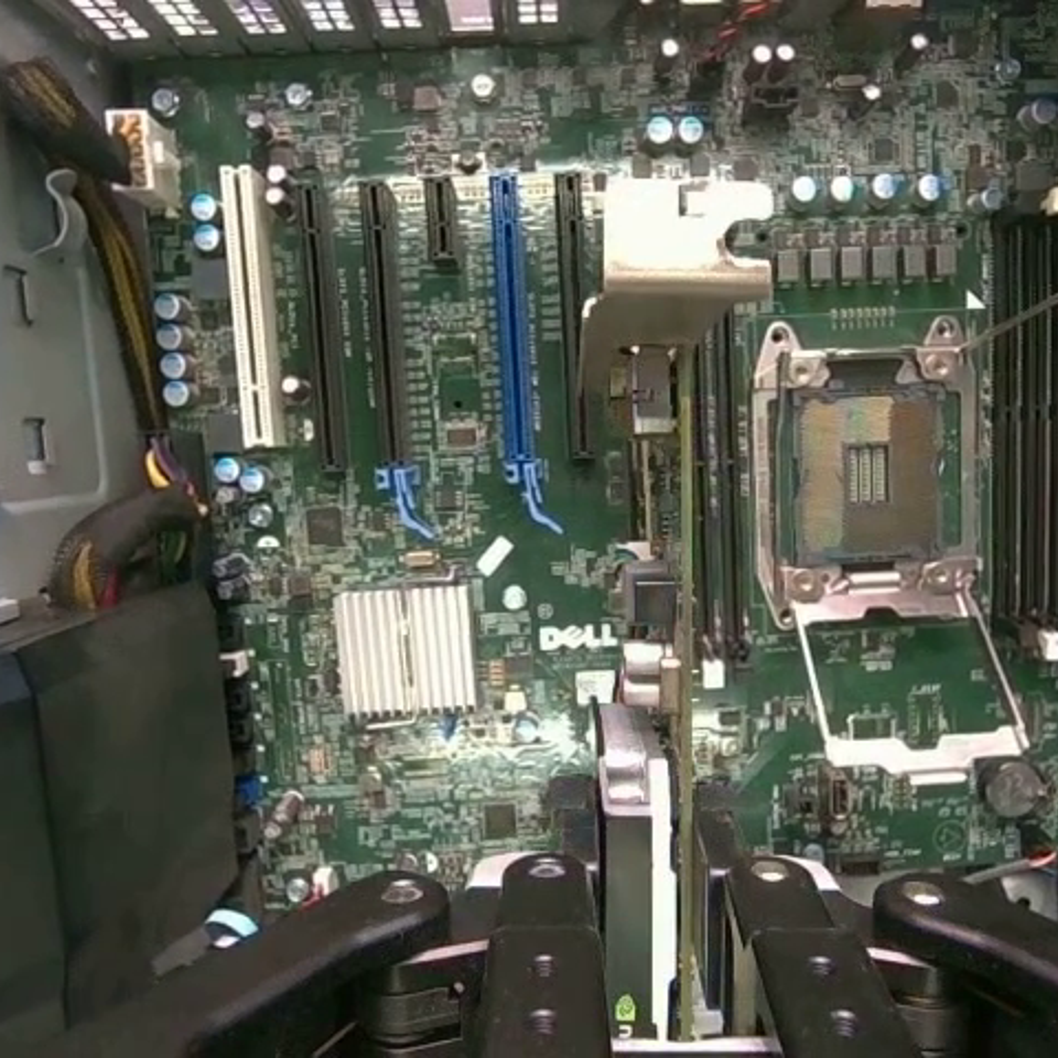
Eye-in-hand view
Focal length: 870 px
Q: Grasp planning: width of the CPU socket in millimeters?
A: I'd estimate 76 millimeters.
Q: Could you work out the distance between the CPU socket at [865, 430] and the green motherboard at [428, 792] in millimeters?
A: Looks like 194 millimeters.
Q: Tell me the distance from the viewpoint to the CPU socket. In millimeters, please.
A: Maybe 291 millimeters.
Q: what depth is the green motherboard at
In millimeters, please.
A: I'd estimate 301 millimeters.
